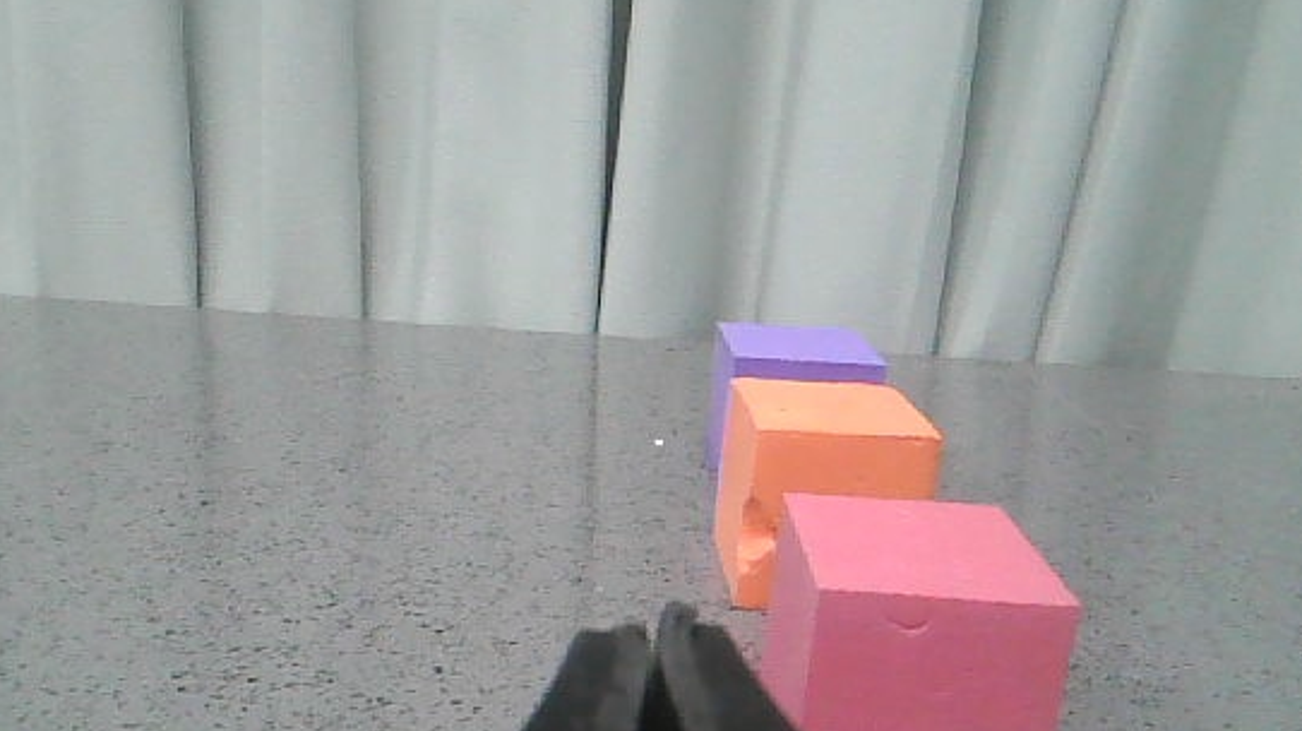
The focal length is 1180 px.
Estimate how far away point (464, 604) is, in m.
0.37
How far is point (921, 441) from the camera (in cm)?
36.6
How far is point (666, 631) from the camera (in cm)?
11.7
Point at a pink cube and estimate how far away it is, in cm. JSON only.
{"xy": [921, 619], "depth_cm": 26.1}
